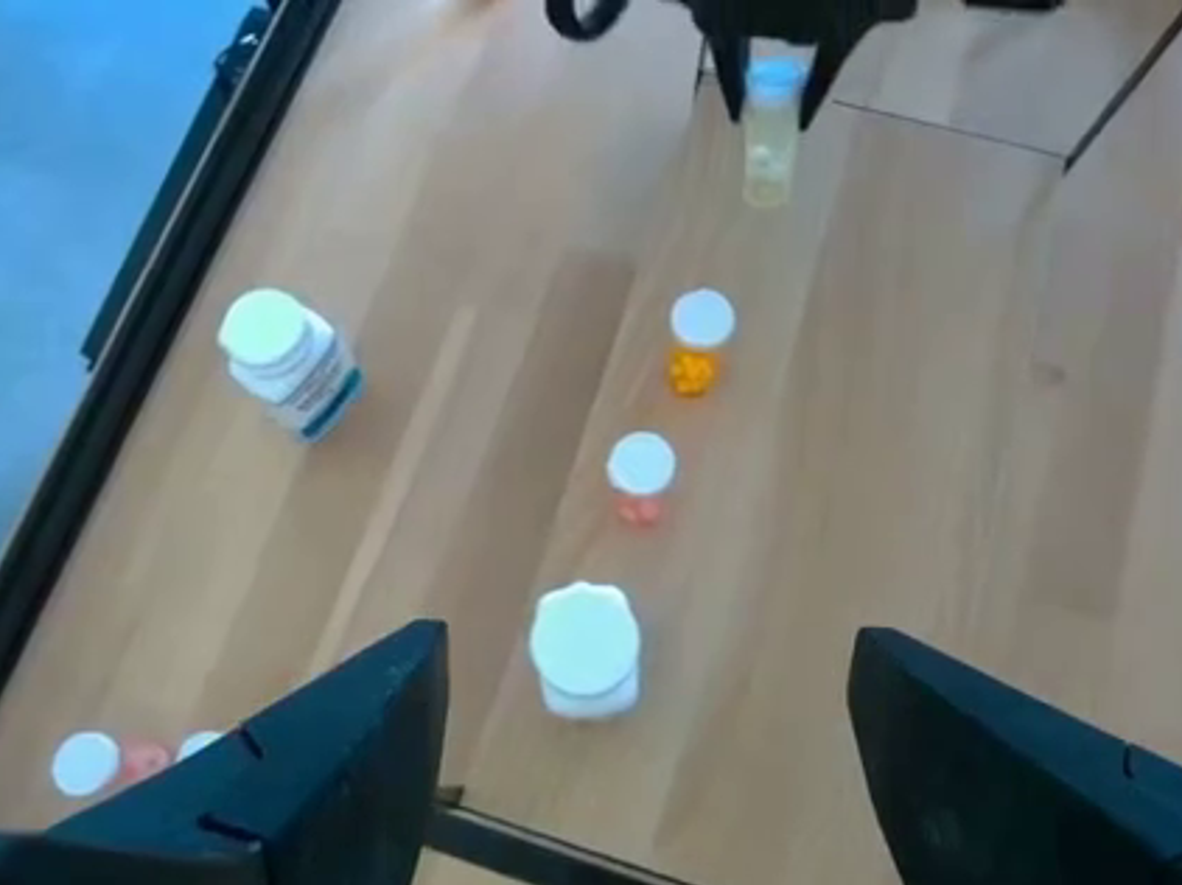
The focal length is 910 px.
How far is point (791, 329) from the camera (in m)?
0.455
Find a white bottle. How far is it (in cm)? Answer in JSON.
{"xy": [292, 362], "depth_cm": 42.9}
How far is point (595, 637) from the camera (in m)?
0.331
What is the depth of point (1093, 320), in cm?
49.6
